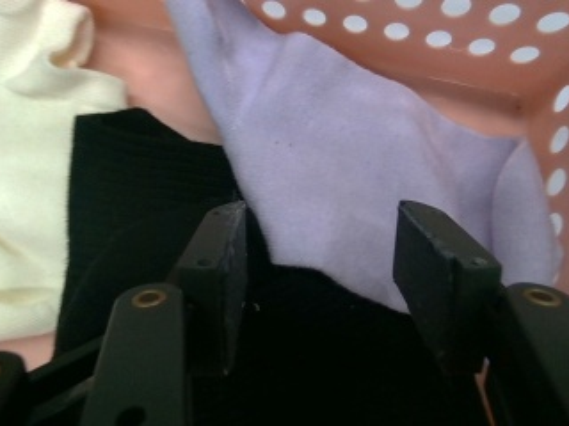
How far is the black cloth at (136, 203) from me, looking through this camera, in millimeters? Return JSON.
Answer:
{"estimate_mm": 122}
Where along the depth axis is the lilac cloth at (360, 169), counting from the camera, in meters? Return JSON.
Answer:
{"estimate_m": 0.127}
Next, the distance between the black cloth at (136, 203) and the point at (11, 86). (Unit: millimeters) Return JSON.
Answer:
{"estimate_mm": 70}
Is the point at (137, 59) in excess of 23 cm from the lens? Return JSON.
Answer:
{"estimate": false}
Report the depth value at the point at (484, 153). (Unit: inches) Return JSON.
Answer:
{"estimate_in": 5.4}
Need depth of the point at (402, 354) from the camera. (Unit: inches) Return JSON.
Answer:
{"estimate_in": 4.4}
